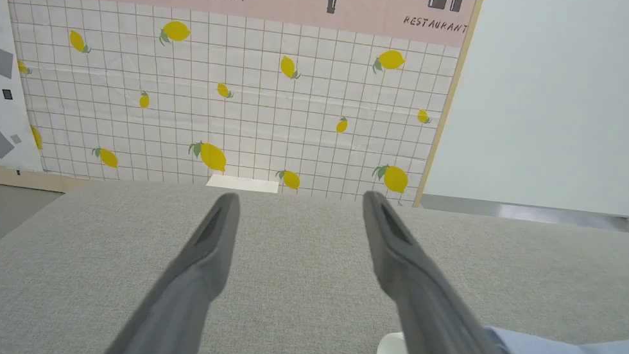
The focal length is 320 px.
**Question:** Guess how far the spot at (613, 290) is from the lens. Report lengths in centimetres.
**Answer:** 38.7

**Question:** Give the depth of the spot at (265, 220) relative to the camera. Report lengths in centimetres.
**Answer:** 41.2

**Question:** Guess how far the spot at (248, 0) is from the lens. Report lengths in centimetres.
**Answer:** 80.9

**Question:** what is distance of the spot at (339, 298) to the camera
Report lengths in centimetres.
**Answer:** 30.3

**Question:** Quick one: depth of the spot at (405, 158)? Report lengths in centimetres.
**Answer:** 102.4

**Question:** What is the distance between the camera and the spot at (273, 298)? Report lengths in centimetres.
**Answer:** 29.0

